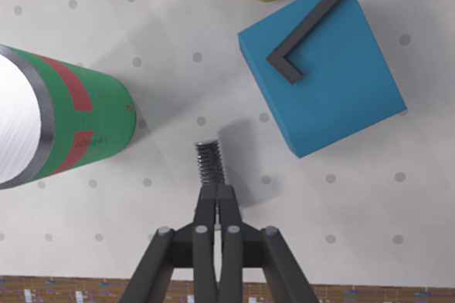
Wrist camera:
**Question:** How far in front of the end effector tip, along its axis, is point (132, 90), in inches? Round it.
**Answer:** Roughly 4 in

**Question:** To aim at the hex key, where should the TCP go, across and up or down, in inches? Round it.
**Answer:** 2 in right; 3 in up

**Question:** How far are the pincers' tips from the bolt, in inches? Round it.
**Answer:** Roughly 2 in

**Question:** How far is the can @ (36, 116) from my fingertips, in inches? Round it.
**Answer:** Roughly 4 in

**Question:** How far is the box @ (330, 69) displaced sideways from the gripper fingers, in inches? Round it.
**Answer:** 3 in right

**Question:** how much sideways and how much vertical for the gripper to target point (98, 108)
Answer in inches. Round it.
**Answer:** 3 in left; 2 in up

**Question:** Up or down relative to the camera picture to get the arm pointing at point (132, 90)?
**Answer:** Up

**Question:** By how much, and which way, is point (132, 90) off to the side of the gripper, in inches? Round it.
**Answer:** 3 in left

